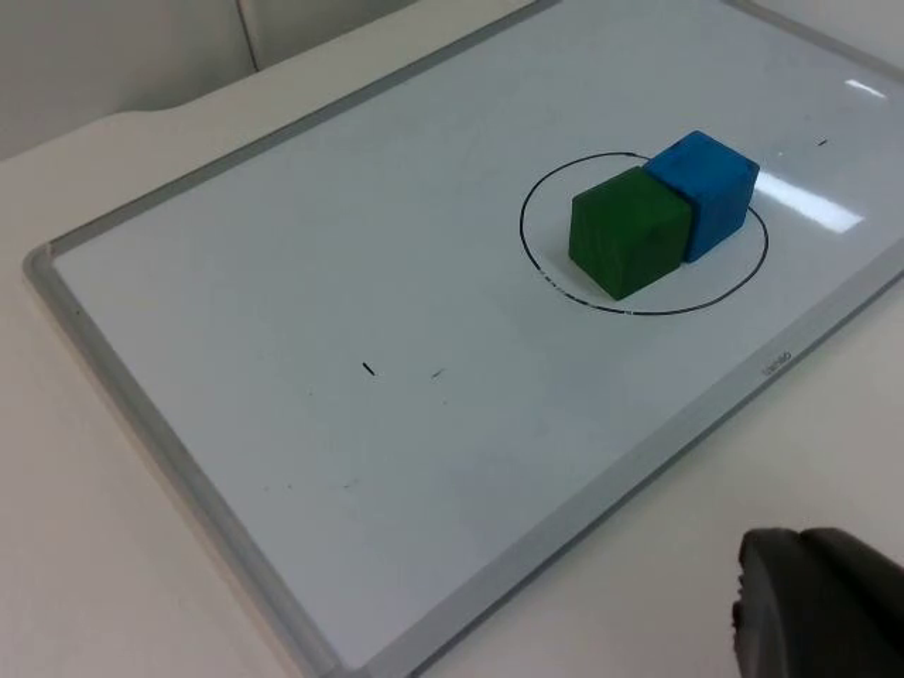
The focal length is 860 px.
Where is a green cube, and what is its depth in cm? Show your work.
Pixel: (632, 225)
Opposite edges: (575, 260), (686, 201)
Span in pixels = √((686 - 575)² + (260 - 201)²) = 126 px
Physical span ≈ 7.3 cm
Distance from the camera = focal length · physical span / span in pixels = 860 · 7.3 / 126 = 49.8 cm
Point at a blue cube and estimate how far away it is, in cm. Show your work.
Pixel: (711, 175)
Opposite edges: (676, 145), (733, 230)
Span in pixels = √((733 - 676)² + (230 - 145)²) = 102 px
Physical span ≈ 6.5 cm
Distance from the camera = focal length · physical span / span in pixels = 860 · 6.5 / 102 = 54.8 cm
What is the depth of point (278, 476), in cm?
46.0
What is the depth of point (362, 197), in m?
0.607
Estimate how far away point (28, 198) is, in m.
0.639
